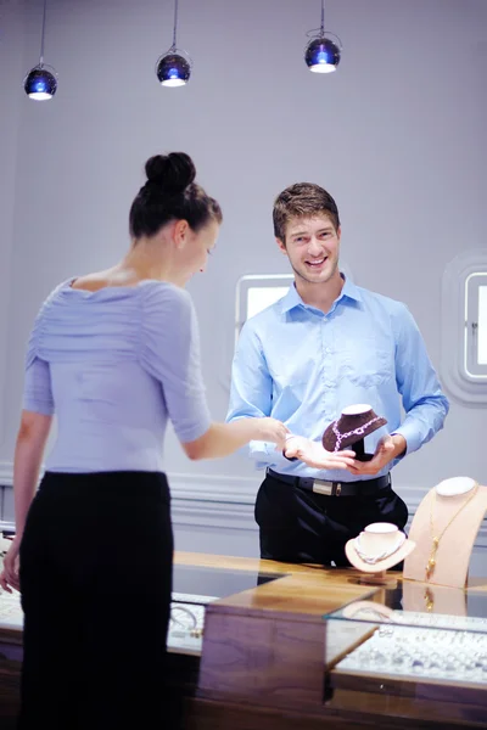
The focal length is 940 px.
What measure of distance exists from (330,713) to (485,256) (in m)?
3.32

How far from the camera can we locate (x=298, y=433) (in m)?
3.17

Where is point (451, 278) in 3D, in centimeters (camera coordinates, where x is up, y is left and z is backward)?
(44, -105, -477)

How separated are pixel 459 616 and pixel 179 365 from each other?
2.61ft

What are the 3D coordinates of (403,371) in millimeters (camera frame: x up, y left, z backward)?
(-23, -552, -3246)

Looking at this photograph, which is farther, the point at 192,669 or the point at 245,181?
the point at 245,181

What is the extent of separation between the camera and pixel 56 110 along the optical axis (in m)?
5.65

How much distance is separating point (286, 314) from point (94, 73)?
288cm

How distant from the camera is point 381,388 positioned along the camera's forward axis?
3.17 m

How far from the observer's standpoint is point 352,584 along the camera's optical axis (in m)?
2.39

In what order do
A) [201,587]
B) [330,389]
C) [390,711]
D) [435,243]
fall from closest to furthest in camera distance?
1. [390,711]
2. [201,587]
3. [330,389]
4. [435,243]

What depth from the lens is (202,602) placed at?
1.96m

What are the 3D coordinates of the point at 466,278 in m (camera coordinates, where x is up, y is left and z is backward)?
(0.44, -1.13, -4.75)

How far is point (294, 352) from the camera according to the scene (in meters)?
3.30

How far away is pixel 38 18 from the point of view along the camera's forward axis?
573 centimetres

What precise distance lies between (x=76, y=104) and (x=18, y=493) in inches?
162

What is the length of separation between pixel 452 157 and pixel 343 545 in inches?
101

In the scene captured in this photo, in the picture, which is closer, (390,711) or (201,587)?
(390,711)

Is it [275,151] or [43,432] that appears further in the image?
[275,151]

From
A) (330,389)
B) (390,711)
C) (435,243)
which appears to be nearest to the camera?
(390,711)

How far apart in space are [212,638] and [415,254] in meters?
3.31

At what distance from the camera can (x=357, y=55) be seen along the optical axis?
16.5 feet

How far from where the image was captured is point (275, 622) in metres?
1.87
